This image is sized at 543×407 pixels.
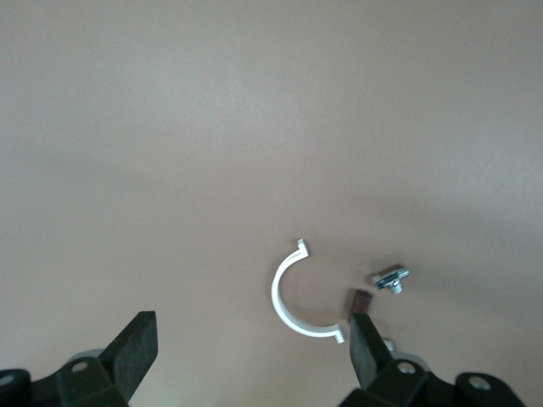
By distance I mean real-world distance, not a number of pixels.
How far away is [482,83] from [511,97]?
4.9 cm

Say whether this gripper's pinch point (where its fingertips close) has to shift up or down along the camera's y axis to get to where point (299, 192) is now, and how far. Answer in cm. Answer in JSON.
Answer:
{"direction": "up", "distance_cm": 8.7}

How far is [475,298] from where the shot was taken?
565 mm

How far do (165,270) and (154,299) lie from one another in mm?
67

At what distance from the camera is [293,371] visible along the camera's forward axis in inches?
25.03

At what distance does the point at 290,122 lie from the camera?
1.823ft

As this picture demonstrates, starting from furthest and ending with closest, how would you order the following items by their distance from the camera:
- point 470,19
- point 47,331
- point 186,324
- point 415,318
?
point 47,331, point 186,324, point 415,318, point 470,19

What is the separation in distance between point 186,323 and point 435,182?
1.736 feet

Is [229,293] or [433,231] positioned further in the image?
[229,293]

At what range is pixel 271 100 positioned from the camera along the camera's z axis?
0.55m

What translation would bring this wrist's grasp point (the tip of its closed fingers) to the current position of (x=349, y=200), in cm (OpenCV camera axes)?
(13.9, -7.4, 40.1)

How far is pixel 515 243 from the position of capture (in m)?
0.54

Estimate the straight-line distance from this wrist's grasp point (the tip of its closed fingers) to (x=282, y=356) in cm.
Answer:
52.2

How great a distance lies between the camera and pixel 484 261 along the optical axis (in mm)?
552

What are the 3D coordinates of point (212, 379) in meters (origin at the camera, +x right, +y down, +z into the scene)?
(-0.125, 0.350, 0.663)

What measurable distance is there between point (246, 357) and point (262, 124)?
44.7 cm

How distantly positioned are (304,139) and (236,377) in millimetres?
484

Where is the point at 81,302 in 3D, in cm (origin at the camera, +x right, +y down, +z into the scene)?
(-39.9, 19.7, 67.4)

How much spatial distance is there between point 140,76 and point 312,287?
0.49m

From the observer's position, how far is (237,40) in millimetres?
544

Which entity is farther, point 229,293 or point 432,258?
point 229,293

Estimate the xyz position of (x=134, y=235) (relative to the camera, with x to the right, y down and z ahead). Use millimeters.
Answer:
(-269, 54, 631)

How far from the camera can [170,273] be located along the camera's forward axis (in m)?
0.64

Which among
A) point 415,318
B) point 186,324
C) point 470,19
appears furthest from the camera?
point 186,324

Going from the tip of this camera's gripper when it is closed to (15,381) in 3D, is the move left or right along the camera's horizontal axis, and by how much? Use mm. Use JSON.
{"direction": "left", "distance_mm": 65}

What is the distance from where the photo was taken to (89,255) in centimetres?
65.2

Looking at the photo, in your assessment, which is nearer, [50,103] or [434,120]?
[434,120]
